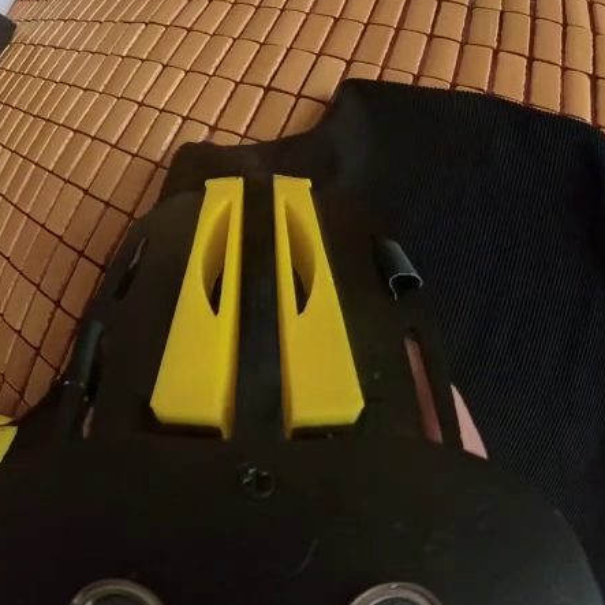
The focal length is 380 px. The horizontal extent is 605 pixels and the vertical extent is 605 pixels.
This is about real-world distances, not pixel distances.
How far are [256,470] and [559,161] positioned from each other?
0.622 ft

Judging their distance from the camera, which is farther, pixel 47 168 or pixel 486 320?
pixel 47 168

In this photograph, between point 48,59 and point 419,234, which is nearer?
point 419,234

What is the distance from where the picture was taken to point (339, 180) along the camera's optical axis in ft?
0.600

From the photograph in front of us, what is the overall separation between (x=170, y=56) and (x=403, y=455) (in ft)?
0.930

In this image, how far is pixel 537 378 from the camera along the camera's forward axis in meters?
0.162

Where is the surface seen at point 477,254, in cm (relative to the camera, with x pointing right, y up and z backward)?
(8.2, 1.8, -17.0)

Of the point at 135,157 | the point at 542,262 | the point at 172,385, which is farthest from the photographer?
the point at 135,157

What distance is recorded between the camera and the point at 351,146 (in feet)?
0.593

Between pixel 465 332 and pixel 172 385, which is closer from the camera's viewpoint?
pixel 172 385

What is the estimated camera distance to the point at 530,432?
16.1 cm

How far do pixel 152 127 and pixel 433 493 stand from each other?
25.0cm

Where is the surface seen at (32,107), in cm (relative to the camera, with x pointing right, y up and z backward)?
(-23.9, 15.5, -24.8)

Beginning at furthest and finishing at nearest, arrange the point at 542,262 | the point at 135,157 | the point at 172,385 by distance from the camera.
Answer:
the point at 135,157 → the point at 542,262 → the point at 172,385

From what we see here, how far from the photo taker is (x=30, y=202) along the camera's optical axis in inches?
9.10

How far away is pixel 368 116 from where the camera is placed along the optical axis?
0.180 meters

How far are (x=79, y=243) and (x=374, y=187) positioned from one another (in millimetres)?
184

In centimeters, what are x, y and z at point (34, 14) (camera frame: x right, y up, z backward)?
(-31.2, 30.9, -27.8)

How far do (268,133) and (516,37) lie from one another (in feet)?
0.571

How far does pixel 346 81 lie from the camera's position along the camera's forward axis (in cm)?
18.6

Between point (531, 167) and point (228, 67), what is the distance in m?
0.196

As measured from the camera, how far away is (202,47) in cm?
22.3

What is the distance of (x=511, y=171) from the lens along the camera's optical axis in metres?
0.165
